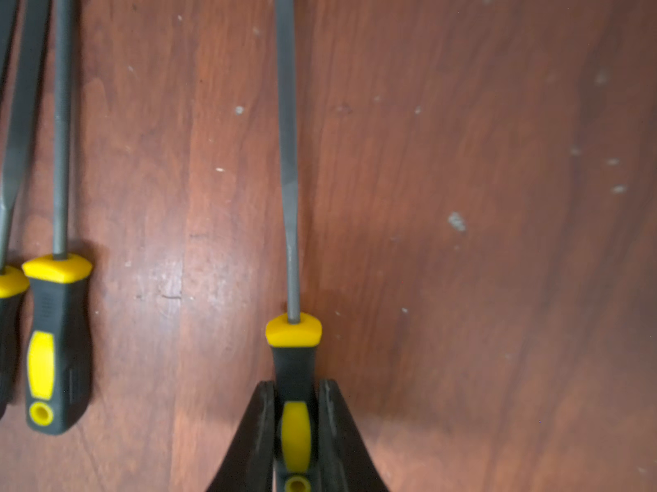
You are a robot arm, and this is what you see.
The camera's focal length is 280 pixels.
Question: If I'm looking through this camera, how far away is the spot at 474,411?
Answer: 10.6 cm

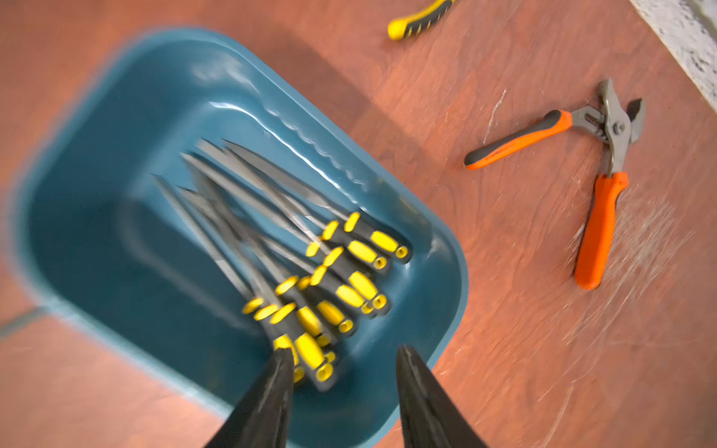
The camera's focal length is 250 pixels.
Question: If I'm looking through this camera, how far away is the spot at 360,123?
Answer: 21.1 cm

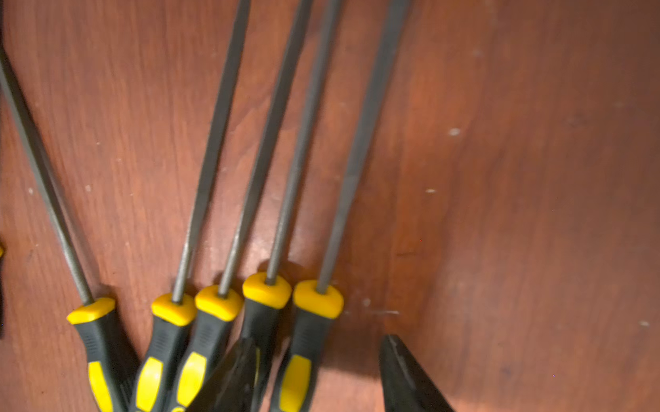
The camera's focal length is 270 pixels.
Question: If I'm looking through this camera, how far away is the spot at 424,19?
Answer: 7.7 cm

